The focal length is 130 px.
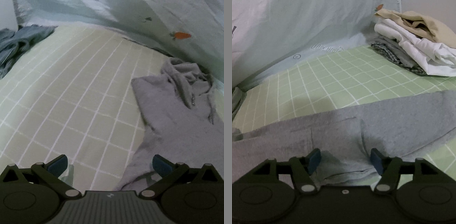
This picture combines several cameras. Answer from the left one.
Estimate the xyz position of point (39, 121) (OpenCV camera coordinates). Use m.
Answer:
(-0.122, 0.013, 0.192)

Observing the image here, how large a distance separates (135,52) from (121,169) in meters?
0.348

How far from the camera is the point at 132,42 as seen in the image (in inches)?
16.48

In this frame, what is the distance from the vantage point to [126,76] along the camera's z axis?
296 mm

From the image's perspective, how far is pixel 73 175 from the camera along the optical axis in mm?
158

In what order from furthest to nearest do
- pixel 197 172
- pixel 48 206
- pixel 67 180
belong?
pixel 67 180 > pixel 197 172 > pixel 48 206

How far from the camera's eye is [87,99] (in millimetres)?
235

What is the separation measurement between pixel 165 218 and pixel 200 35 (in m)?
0.477

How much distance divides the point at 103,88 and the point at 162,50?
320 mm

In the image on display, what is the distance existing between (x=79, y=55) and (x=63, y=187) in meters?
0.326

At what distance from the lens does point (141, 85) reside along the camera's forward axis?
0.277 m

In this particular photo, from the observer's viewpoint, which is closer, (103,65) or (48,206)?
(48,206)

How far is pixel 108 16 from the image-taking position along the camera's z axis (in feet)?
1.272

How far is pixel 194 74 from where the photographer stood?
1.088 feet

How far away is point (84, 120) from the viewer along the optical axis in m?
0.210

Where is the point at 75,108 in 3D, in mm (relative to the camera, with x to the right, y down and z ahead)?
(-65, -7, 220)

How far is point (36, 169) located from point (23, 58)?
0.350 m

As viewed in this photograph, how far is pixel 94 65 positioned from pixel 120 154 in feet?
0.712

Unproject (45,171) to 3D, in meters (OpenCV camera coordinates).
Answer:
(-0.048, 0.042, 0.077)

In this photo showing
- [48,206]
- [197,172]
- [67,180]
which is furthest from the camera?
[67,180]

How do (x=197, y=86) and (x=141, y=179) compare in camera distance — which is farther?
(x=197, y=86)

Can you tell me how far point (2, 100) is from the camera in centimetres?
19.8

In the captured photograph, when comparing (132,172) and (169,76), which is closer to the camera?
(132,172)
